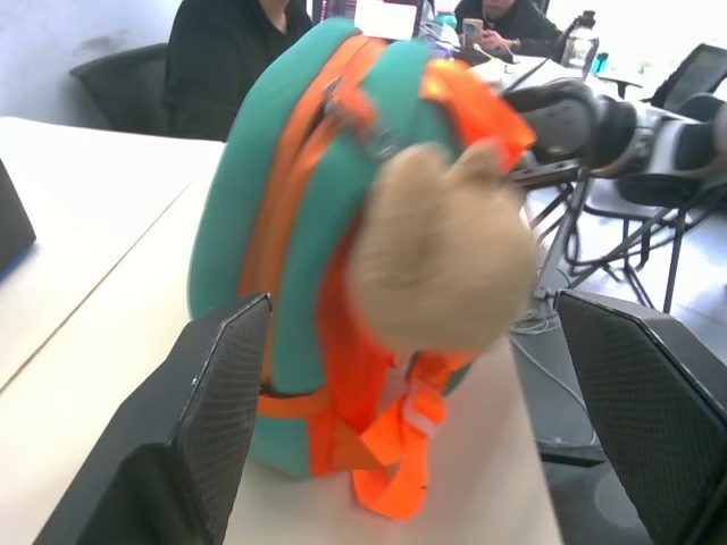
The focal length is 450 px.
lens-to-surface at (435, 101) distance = 179 millimetres
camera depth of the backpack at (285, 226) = 160 millimetres
